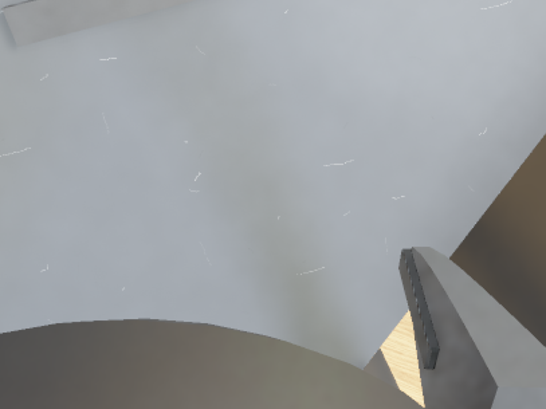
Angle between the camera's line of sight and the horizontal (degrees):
58
